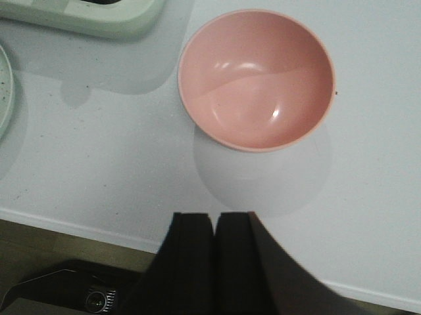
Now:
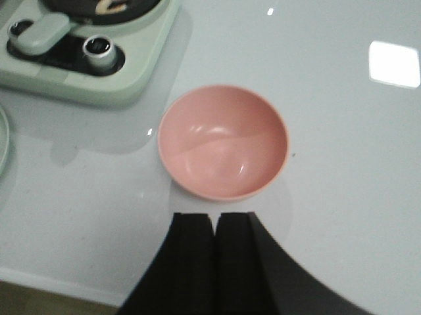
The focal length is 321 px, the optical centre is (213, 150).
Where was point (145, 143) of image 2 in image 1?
[163, 81]
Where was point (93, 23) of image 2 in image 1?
out of view
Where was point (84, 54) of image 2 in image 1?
out of view
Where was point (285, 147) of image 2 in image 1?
[330, 87]
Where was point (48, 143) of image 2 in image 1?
[56, 82]
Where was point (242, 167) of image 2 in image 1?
[276, 111]
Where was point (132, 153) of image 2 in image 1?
[150, 94]
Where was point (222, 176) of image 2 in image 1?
[252, 120]
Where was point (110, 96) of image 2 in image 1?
[120, 25]
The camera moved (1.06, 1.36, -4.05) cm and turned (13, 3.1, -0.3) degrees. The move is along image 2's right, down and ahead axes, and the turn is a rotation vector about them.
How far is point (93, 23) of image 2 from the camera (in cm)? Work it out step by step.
In image 1: out of view, so can't triangulate
Depth by eye ≈ 38.4 cm
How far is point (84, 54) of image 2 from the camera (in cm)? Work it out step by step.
In image 1: out of view, so can't triangulate
Depth by eye ≈ 35.9 cm
